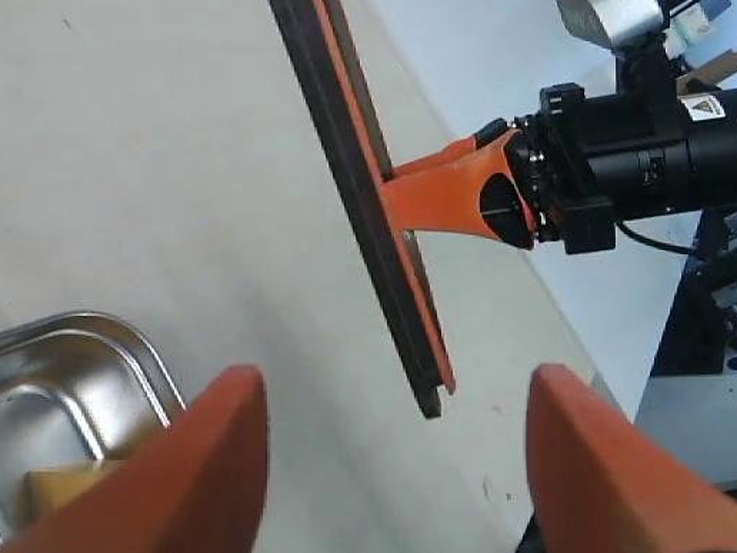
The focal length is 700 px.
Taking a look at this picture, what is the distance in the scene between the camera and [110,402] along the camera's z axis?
36.4 cm

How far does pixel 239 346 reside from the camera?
1.559ft

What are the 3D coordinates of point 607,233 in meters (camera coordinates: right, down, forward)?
(0.104, -0.019, 0.303)

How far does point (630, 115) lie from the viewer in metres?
0.311

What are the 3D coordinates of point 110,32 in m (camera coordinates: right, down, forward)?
(-0.191, -0.181, 0.522)

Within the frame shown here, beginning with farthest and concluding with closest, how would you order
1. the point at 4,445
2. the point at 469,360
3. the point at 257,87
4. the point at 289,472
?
the point at 469,360, the point at 257,87, the point at 289,472, the point at 4,445

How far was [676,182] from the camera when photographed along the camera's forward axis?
0.308m

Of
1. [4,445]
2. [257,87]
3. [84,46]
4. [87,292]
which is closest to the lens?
[4,445]

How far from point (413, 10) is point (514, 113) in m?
0.234

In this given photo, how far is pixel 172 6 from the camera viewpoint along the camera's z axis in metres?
0.588

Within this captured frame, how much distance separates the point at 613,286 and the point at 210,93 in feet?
2.326

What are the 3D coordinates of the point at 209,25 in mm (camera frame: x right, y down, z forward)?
(-140, -222, 615)

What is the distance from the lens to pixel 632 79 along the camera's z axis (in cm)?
31.2

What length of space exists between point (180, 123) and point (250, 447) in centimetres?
46.2

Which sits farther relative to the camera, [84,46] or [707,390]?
[707,390]

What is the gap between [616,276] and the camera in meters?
1.076

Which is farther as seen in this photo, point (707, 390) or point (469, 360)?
point (707, 390)

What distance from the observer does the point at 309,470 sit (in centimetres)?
47.1

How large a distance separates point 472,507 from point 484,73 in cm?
71.6

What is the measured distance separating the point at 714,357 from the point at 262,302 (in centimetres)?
153.7

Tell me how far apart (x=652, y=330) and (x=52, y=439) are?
0.930 meters

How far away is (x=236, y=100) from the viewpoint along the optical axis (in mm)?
592

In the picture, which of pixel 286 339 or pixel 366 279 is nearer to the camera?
pixel 286 339
